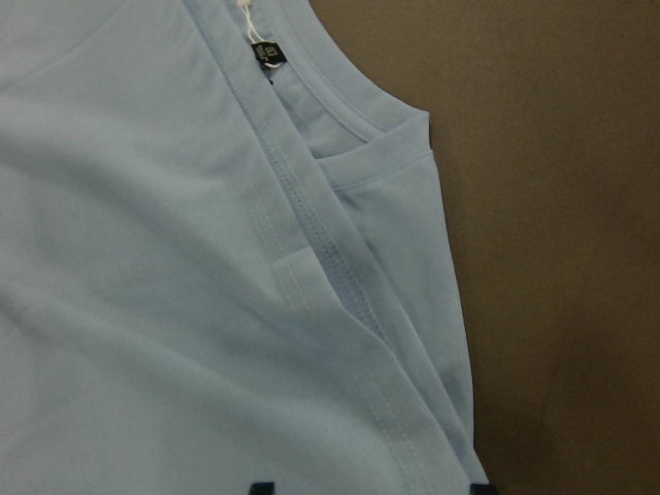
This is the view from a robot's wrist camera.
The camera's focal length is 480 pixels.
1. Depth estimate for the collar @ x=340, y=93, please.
around 23.8 centimeters
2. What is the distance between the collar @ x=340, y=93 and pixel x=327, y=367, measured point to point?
around 13.3 centimeters
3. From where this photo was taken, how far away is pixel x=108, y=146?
around 28.3 centimeters
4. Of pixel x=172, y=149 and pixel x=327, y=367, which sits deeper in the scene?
pixel x=172, y=149
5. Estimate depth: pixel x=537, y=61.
around 20.7 centimeters
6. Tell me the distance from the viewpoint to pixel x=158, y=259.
around 25.2 centimeters
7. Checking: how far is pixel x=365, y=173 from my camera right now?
around 22.3 centimeters
